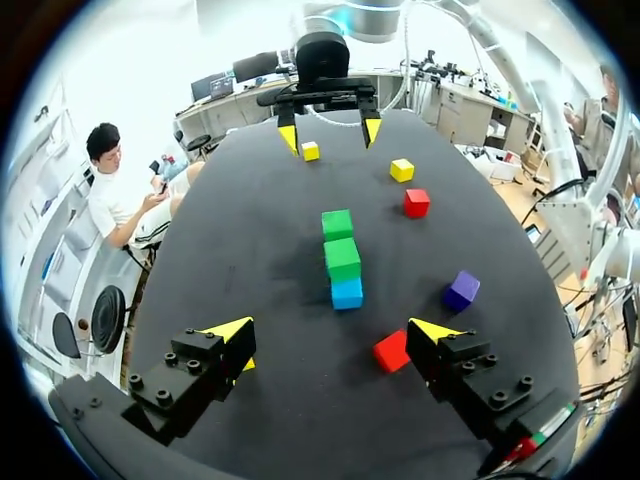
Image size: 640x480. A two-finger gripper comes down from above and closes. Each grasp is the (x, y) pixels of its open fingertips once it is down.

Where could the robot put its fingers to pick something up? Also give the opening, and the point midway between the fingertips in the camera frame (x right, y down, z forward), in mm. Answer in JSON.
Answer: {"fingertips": [[319, 280], [369, 273]], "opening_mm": 53, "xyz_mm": [15, 34, 216]}

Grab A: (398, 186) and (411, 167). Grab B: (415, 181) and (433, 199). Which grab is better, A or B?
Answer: A

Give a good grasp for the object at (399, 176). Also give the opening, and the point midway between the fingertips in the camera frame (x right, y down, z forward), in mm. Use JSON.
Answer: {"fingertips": [[383, 166], [417, 185]], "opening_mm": 79, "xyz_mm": [128, -127, 356]}

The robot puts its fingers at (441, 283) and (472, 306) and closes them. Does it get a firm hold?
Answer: Yes

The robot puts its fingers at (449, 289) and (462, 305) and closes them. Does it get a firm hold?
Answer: No

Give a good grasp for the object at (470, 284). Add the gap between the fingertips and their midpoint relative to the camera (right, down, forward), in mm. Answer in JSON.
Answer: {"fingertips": [[440, 282], [473, 306]], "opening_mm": 53, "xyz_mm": [150, 58, 210]}

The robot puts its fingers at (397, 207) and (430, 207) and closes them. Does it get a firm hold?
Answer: Yes

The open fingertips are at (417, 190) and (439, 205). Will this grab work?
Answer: No

